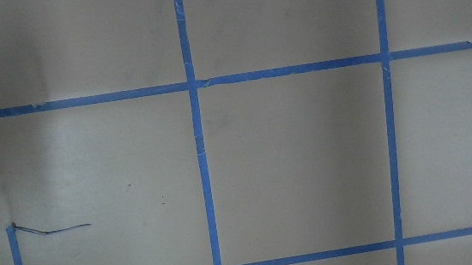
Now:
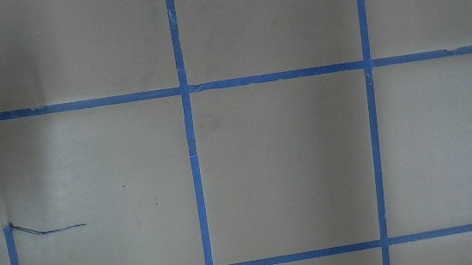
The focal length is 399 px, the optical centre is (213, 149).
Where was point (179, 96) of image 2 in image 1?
[187, 91]
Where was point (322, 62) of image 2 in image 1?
[337, 55]
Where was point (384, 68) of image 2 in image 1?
[402, 61]
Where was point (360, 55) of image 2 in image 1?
[378, 47]
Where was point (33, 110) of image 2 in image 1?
[34, 106]
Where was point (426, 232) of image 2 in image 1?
[442, 233]
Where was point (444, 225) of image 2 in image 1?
[461, 225]
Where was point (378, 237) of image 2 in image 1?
[393, 238]
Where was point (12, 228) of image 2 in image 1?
[15, 228]
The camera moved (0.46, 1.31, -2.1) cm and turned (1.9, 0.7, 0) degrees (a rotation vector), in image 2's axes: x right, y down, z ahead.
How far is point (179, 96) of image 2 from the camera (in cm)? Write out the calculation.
Same point in image 1: (187, 91)
Lens distortion: small
With the camera's turn undone = (187, 91) rotated by (-1.9, -0.7, 0) degrees = (182, 104)
Disparity in y = 104 - 96 = 8 px, too small to triangulate
Estimated depth ~ 50.4 cm
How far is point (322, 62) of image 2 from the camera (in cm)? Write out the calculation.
Same point in image 1: (337, 55)
Lens distortion: small
With the camera's turn undone = (337, 55) rotated by (-1.9, -0.7, 0) degrees = (331, 69)
Disparity in x = 331 - 322 = 9 px, too small to triangulate
Estimated depth ~ 51.1 cm
